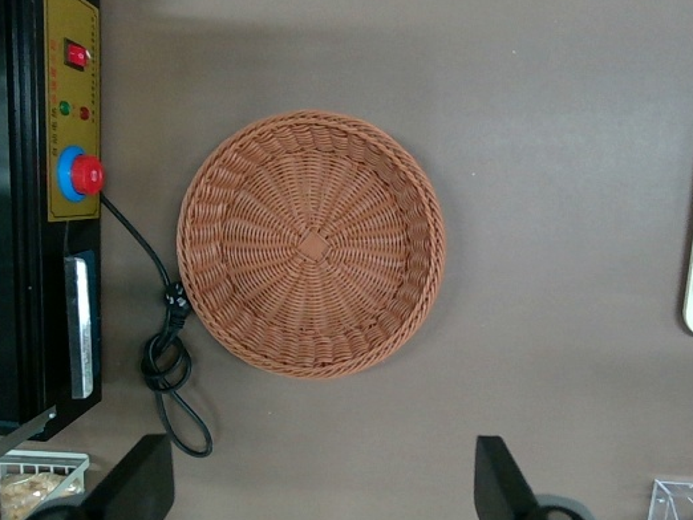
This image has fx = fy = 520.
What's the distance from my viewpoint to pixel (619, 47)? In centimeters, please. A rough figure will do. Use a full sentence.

The distance between the lens and pixel (619, 47) is 57 cm.

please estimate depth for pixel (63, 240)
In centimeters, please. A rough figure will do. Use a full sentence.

Pixel (63, 240) appears at a camera distance of 54 cm.

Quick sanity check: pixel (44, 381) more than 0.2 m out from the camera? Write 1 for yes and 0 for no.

1

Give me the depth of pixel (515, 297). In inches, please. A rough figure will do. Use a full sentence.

From where the picture was taken, pixel (515, 297) is about 24 in away.

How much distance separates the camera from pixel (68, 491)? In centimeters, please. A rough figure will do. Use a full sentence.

Pixel (68, 491) appears at a camera distance of 64 cm.

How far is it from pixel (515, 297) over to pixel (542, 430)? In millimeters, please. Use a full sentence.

In the real scene, pixel (515, 297) and pixel (542, 430) are separated by 175 mm, point to point.

